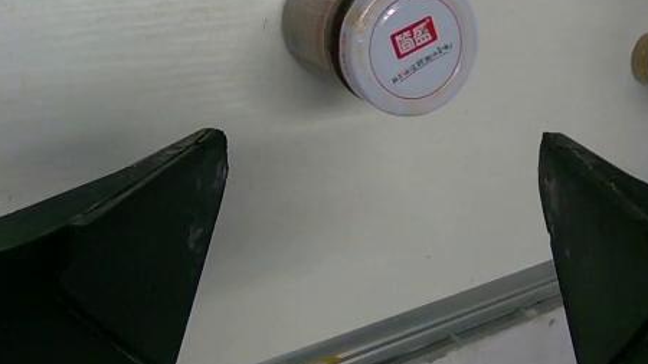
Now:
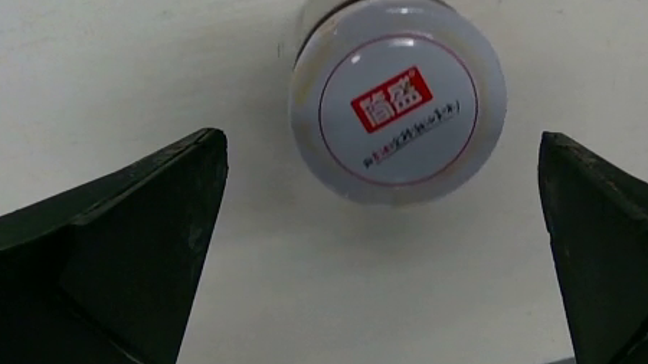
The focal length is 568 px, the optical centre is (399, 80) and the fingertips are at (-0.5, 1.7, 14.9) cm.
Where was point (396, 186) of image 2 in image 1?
[409, 99]
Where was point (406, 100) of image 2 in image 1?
[422, 38]
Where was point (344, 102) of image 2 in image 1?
[386, 36]
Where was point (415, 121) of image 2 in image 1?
[426, 53]
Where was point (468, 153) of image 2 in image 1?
[453, 80]
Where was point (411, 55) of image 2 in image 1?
[427, 8]
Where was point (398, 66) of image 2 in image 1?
[420, 15]
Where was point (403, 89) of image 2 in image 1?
[422, 31]
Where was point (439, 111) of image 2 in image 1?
[440, 48]
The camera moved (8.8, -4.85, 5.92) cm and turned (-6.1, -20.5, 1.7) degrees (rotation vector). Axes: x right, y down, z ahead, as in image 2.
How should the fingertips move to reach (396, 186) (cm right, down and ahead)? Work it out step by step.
Match in image 1: (409, 99)
Lens distortion: small
Corrected for the turn = (409, 99) rotated by (6.1, 20.5, -1.7) degrees = (623, 33)
Shift in x = 623 − 396 = 227 px
Pixels from centre = 623 − 399 = 224 px
Depth = (focal length × move right − pixels from centre × move ahead) ÷ shift = (568 × 8.8 − 224 × 5.92) ÷ 227 = (4998.4 − 1326.08) ÷ 227 = 3672.32 ÷ 227 = 16.2 cm
Right of the camera = (x − centre x) × depth ÷ focal length = (396 − 399) × 16.2 ÷ 568 = -0.1 cm
Down from the camera = (y − centre y) × depth ÷ focal length = (186 − 80) × 16.2 ÷ 568 = 3.0 cm
From the fingertips = (right, down, depth) − fingertips = (-0.1, 3.0, 16.2) − (-0.5, 1.7, 14.9) = (0.4, 1.3, 1.3) cm
If I closed now, would that point be between the fingertips? no
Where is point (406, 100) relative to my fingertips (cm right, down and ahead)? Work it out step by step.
Match in image 1: (422, 38)
Lens distortion: small
Corrected for the turn = (422, 38) rotated by (6.1, 20.5, -1.7) degrees = (638, -34)
Shift in x = 638 − 406 = 232 px
Pixels from centre = 638 − 399 = 239 px
Depth = (focal length × move right − pixels from centre × move ahead) ÷ shift = (568 × 8.8 − 239 × 5.92) ÷ 232 = (4998.4 − 1414.88) ÷ 232 = 3583.52 ÷ 232 = 15.4 cm
Right of the camera = (x − centre x) × depth ÷ focal length = (406 − 399) × 15.4 ÷ 568 = 0.2 cm
Down from the camera = (y − centre y) × depth ÷ focal length = (100 − 80) × 15.4 ÷ 568 = 0.5 cm
From the fingertips = (right, down, depth) − fingertips = (0.2, 0.5, 15.4) − (-0.5, 1.7, 14.9) = (0.7, -1.2, 0.5) cm
If I closed now, would that point be between the fingertips? maybe
